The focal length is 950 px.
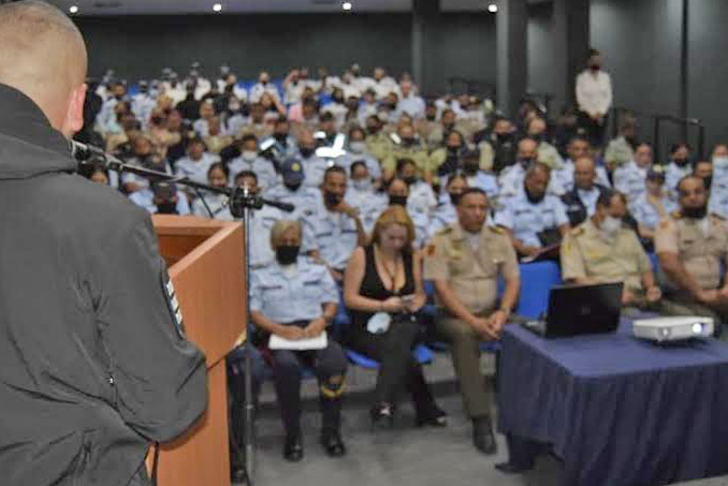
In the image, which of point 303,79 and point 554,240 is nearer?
point 554,240

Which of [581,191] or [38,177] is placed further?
[581,191]

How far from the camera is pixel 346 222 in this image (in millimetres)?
6977

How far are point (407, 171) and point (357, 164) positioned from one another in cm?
52

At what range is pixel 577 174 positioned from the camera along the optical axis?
8001 millimetres

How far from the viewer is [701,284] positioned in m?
6.10

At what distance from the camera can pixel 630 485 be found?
4.15m

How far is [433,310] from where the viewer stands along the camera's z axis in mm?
5714

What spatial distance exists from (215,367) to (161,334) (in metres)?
1.07

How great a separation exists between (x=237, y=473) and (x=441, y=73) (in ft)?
64.2

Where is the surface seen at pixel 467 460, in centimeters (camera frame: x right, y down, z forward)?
(52, 109, 480)

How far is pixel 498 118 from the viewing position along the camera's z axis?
38.4ft

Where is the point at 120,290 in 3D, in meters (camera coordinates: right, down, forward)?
(-0.32, 0.06, 1.22)

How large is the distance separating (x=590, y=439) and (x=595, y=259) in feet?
6.68

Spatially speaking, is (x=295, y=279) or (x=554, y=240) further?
(x=554, y=240)

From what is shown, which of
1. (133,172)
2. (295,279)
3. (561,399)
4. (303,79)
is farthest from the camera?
(303,79)

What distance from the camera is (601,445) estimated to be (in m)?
4.05

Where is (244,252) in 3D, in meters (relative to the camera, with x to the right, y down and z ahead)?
(-0.35, 0.03, 2.76)

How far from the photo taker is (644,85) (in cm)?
1740

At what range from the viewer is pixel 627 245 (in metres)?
5.98

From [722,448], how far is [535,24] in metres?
18.0

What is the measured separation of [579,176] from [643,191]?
142 cm

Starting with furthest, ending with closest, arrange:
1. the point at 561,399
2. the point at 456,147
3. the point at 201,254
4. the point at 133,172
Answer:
1. the point at 456,147
2. the point at 561,399
3. the point at 133,172
4. the point at 201,254
